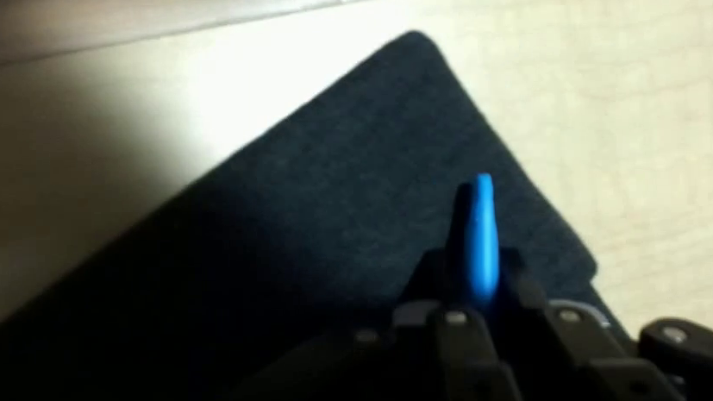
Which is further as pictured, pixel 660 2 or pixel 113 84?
pixel 660 2

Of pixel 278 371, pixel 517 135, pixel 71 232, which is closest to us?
pixel 278 371

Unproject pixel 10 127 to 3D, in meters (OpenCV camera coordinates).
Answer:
(-0.093, -0.020, 0.171)

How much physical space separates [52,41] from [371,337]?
4.87 inches

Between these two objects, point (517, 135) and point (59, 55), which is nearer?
point (59, 55)

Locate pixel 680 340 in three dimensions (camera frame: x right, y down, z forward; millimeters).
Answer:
(60, 26, 117)

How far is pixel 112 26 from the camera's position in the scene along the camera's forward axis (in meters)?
0.178

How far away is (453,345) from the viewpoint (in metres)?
0.114

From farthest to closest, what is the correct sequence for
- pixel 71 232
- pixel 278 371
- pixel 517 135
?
pixel 517 135 > pixel 71 232 > pixel 278 371

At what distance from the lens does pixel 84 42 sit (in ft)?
0.577

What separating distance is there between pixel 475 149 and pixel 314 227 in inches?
2.18

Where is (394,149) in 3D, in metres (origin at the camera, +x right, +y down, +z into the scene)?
(0.011, -0.015, 0.189)

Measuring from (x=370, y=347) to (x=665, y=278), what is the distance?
0.442 feet

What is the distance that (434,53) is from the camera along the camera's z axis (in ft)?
0.638

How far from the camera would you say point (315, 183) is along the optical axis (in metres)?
0.183

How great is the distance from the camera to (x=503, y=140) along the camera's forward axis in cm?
19.8

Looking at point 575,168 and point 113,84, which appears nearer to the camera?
point 113,84

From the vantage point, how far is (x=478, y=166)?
19.4cm

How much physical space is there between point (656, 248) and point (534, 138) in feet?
0.182

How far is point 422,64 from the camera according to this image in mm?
193

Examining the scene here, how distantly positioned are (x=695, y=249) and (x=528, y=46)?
0.087 m

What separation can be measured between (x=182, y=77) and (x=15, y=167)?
0.051 m

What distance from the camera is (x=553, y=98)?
0.202 metres
